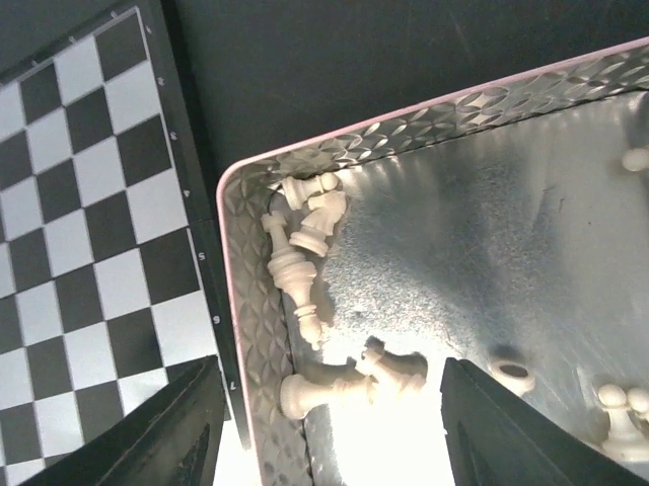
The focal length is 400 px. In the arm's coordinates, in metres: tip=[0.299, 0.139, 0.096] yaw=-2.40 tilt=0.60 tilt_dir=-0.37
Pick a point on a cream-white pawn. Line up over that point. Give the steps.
Cream-white pawn: pixel (328, 207)
Spot straight below the gripper: (386, 333)
Error right in the picture ≈ -0.025 m
Error up in the picture ≈ 0.057 m
Picture right, in the arm's axes = (cos(yaw), sin(yaw)) = (cos(-2.40), sin(-2.40)) = (-0.737, -0.675)
Picture up, in the arm's axes = (-sin(yaw), cos(yaw)) = (0.675, -0.737)
Move = error right × picture right + error up × picture up = -0.025 × (-0.737, -0.675) + 0.057 × (0.675, -0.737) = (0.057, -0.025) m
Target = tip + move = (0.299, 0.139) + (0.057, -0.025) = (0.356, 0.114) m
Distance to move = √(0.057² + (-0.025)²) = 0.062 m
Lined up to begin with (within 0.02 m)? 0.062 ≥ 0.02, so no
